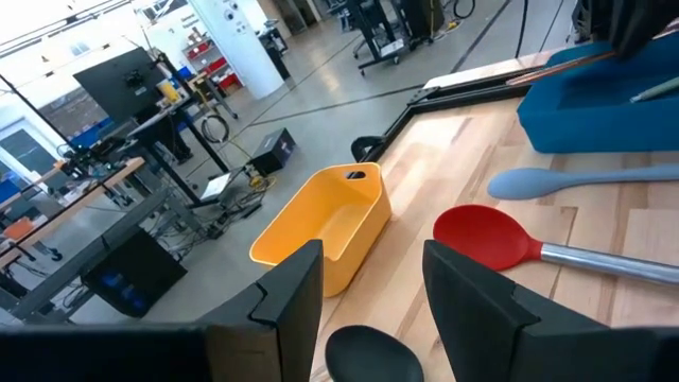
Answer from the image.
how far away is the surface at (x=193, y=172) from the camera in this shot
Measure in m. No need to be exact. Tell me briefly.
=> 4.3 metres.
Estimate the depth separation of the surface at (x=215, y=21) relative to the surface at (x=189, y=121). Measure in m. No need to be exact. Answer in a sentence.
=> The surface at (x=215, y=21) is 1.7 metres farther back.
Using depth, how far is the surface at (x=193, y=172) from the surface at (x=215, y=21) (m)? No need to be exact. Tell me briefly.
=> 2.3 metres
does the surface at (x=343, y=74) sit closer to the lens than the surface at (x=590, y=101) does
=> no
